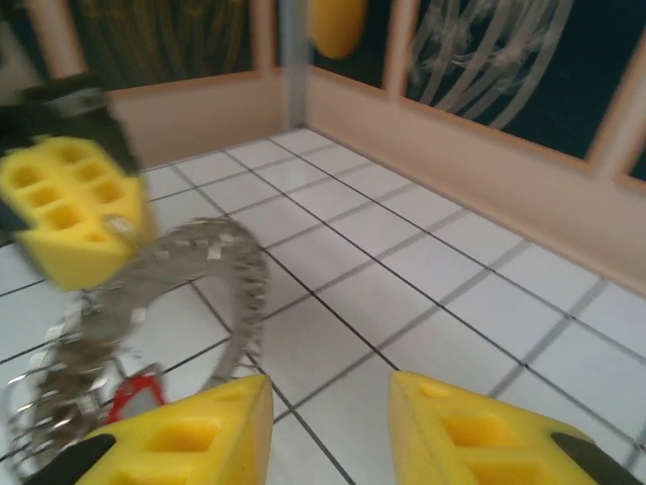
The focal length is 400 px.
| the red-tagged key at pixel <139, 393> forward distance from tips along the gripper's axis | 4.6 cm |
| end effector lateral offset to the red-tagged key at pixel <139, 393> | left: 7.5 cm |
